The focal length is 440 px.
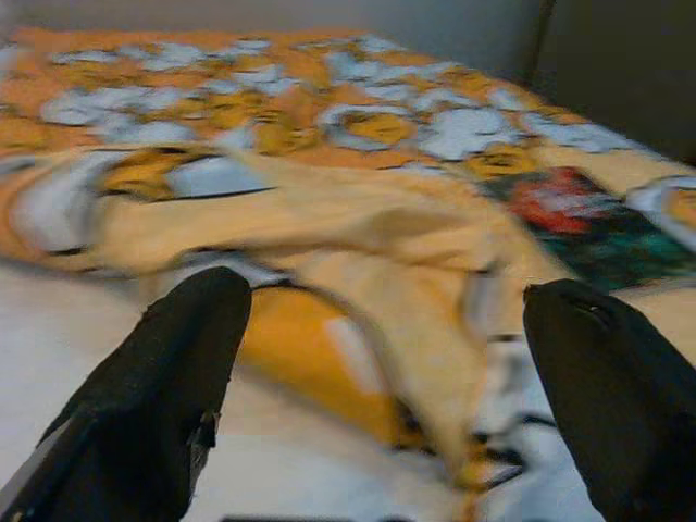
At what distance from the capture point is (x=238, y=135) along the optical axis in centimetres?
54.4

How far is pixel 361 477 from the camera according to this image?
9.76 inches

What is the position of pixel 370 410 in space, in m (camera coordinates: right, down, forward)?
(0.010, 0.079, 0.240)

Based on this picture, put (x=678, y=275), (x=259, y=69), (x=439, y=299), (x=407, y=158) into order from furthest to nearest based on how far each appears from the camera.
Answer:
(x=259, y=69) > (x=407, y=158) > (x=678, y=275) > (x=439, y=299)

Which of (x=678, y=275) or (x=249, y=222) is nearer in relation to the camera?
(x=249, y=222)

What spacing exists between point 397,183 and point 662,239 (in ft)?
0.830

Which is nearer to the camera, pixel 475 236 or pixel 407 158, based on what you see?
pixel 475 236

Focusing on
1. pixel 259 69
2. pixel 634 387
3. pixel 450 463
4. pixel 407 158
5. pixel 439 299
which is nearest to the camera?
pixel 634 387

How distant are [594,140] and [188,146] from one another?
555 mm

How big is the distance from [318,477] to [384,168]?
1.226 ft

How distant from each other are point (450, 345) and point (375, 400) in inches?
2.21

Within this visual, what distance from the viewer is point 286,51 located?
0.970 metres

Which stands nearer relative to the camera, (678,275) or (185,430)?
(185,430)

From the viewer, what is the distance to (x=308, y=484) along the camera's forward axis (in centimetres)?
24.3

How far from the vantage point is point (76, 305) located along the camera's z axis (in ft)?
1.102

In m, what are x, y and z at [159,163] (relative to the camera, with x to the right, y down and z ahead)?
(-0.143, -0.074, 0.332)

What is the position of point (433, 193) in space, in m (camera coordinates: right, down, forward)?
(0.076, -0.065, 0.417)

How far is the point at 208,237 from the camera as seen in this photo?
27.4 cm

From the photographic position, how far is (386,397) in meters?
0.236

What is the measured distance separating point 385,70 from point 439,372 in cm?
78.7

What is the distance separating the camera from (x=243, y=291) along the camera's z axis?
0.102 meters

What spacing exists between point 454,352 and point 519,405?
46mm

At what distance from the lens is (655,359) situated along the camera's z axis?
67mm
